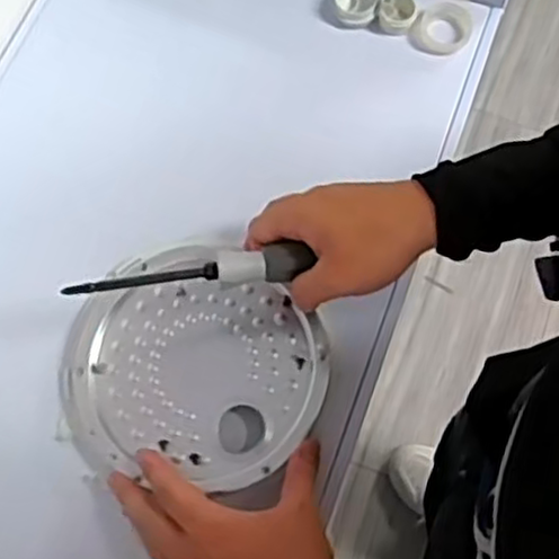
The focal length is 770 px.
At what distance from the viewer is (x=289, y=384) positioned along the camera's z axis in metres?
0.577

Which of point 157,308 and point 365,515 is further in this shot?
point 365,515

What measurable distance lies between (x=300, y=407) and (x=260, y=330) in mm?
66

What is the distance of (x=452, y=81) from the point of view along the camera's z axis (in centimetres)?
68.4

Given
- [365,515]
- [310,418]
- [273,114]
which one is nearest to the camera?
[310,418]

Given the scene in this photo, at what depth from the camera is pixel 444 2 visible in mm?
681

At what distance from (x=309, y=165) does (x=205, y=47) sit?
5.82 inches

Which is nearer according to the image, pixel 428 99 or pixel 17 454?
pixel 17 454

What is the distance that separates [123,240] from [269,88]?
0.647 feet

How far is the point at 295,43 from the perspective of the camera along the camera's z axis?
0.699m

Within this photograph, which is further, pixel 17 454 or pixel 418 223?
pixel 17 454

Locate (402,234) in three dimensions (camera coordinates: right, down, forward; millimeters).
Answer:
(78, -28, 479)

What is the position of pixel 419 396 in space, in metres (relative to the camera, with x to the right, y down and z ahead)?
(0.274, 0.226, 1.501)

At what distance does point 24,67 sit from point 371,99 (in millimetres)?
314

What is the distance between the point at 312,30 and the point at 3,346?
0.377 m

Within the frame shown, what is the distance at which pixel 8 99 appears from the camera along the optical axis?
0.679m

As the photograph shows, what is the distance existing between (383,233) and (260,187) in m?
0.285

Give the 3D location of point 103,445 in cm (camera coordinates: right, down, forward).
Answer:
(-12.5, 11.8, 56.8)

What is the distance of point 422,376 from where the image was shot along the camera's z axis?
4.986 ft

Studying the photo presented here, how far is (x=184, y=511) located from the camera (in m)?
0.504

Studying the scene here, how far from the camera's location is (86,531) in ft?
1.897

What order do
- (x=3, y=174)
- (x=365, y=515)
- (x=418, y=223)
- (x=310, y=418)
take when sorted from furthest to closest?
(x=365, y=515) > (x=3, y=174) > (x=310, y=418) > (x=418, y=223)

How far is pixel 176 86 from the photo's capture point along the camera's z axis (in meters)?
0.720
